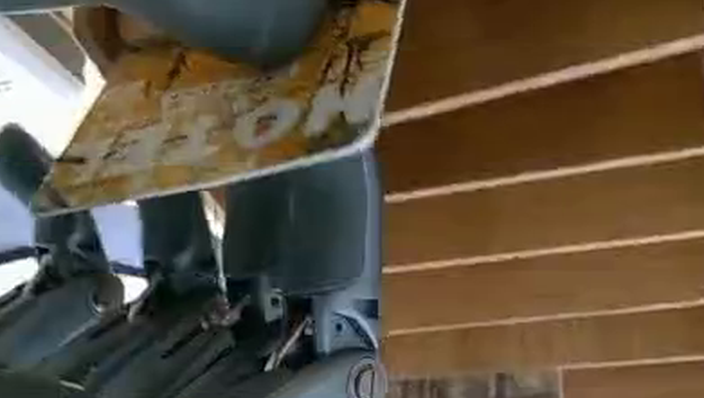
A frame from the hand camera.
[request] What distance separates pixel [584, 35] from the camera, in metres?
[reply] The camera is 0.141 m from pixel [584, 35].
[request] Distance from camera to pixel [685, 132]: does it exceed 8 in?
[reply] no
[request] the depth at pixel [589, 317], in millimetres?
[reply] 214 mm or so.
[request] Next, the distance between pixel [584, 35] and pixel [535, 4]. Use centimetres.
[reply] ~1.2 cm
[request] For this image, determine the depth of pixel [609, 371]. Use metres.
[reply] 0.233 m.
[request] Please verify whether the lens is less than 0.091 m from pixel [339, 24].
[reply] no
